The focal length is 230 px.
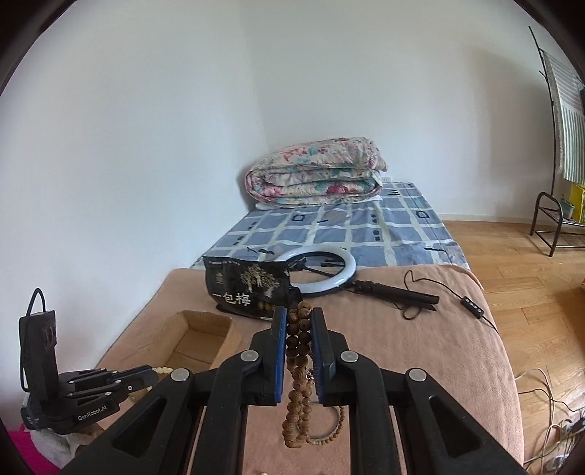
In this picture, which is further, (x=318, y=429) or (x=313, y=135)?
(x=313, y=135)

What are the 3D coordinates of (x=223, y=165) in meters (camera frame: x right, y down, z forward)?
(-0.362, -0.454, 1.055)

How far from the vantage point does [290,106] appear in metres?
1.34

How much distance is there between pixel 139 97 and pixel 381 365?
3.434ft

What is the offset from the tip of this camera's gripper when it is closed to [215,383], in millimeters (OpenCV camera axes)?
(-26, 4, -71)

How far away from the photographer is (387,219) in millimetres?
889

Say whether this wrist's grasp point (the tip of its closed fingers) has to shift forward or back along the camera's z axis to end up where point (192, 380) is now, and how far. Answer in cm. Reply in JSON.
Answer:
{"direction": "back", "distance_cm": 6.8}

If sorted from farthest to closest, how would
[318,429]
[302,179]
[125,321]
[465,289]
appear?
[302,179] > [125,321] > [465,289] > [318,429]

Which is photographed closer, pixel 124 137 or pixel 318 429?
pixel 318 429

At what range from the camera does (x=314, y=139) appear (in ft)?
4.69

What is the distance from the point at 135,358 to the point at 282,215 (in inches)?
35.71

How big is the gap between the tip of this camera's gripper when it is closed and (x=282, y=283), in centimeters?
32.8

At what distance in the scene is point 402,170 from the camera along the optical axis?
1368mm

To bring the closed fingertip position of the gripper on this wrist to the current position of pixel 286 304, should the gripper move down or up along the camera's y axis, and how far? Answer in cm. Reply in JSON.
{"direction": "down", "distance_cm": 6.7}

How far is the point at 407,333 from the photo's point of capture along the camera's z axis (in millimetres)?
397

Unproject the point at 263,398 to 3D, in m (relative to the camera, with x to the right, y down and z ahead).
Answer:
(-0.010, 0.047, 0.061)

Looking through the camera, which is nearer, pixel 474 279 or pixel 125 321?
pixel 474 279

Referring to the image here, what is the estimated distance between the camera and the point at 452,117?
1.04m

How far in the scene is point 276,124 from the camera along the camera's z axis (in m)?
1.43

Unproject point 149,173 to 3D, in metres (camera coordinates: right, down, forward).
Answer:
(-0.507, -0.280, 0.634)

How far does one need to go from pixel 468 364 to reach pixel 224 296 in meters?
0.56

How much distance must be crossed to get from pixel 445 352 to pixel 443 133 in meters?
1.49

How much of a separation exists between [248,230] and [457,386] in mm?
1010

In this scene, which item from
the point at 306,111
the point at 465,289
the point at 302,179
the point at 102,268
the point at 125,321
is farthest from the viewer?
the point at 306,111

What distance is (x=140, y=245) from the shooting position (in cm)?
62.2

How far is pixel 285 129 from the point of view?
1433 millimetres

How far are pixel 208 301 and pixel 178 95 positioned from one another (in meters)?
0.85
